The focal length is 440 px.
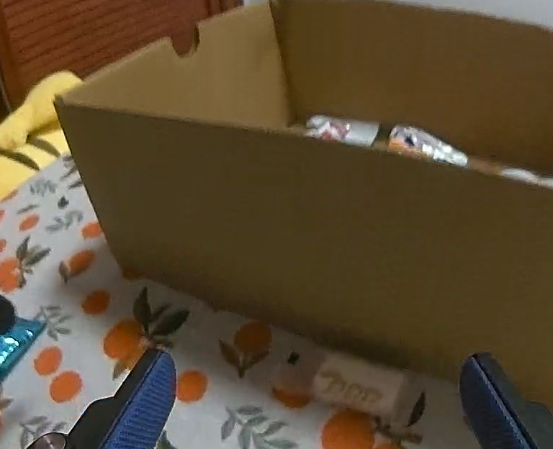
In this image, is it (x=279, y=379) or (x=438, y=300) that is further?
(x=279, y=379)

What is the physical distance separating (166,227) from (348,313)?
0.324ft

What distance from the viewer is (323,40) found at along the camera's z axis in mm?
357

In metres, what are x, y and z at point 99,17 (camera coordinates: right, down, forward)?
(-0.403, -0.458, 0.857)

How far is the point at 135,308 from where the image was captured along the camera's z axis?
25.5 centimetres

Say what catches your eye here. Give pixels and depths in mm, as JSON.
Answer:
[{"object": "pale snack packet", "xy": [366, 390], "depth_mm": 183}]

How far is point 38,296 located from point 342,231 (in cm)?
22.1

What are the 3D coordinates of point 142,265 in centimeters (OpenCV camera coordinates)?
(-8.3, 2.5, 26.4)

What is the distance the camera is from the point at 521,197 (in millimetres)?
115

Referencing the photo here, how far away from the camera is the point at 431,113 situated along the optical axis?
346mm

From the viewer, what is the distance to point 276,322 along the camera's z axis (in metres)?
0.228

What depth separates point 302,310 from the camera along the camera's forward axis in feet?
0.683

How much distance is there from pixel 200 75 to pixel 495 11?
185.3cm

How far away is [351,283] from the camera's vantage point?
0.178 m

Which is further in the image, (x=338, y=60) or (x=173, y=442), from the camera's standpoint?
(x=338, y=60)

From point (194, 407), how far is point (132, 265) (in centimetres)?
11.0

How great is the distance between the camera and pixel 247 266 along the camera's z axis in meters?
0.207

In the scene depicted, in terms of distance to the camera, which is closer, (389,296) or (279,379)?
(389,296)
